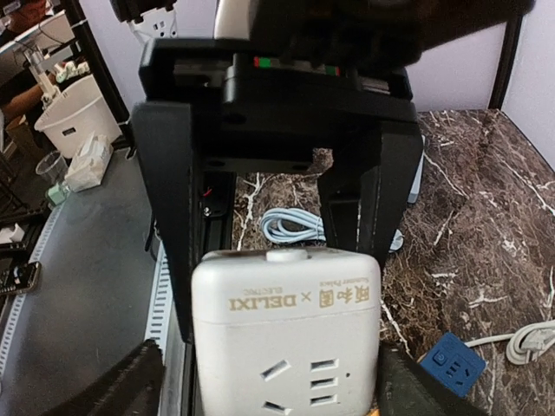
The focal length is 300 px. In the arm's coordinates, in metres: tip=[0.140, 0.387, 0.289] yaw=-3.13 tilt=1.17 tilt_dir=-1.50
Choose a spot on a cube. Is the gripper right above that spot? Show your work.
Cube: at (286, 329)
Where the gripper would land: (270, 359)
Offset right in the picture ~ 0.008 m
Offset up in the picture ~ 0.003 m
Picture right, in the arm's axes = (cos(yaw), sin(yaw)) = (cos(-3.13), sin(-3.13)) = (-1.000, -0.012)
Picture up, in the arm's axes = (-sin(yaw), cos(yaw)) = (0.012, -1.000)
Move = offset right * picture right + offset up * picture up = 0.008 * (-1.000, -0.012) + 0.003 * (0.012, -1.000) = (-0.008, -0.003) m
Target = tip + move = (0.140, 0.387) + (-0.008, -0.003) = (0.132, 0.384) m
Distance to move = sqrt((-0.008)**2 + (-0.003)**2) = 0.009 m
Lined up (within 0.02 m)? 0.009 < 0.02, so yes
